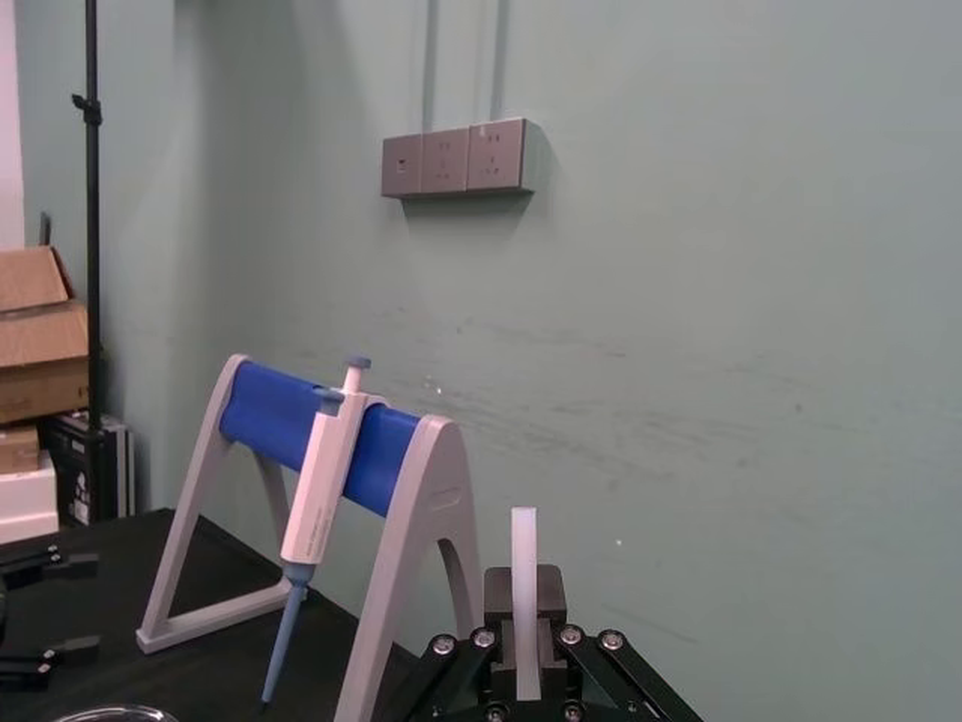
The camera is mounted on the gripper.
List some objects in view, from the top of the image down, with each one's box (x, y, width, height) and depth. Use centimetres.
1. grey wall socket: [382, 119, 162, 80], 75.9 cm
2. cardboard box: [0, 248, 87, 176], 157.1 cm
3. blue pipette stand: [137, 355, 346, 367], 37.3 cm
4. black box: [39, 412, 98, 113], 120.0 cm
5. cardboard box: [0, 426, 39, 48], 151.7 cm
6. white box: [0, 453, 59, 90], 150.2 cm

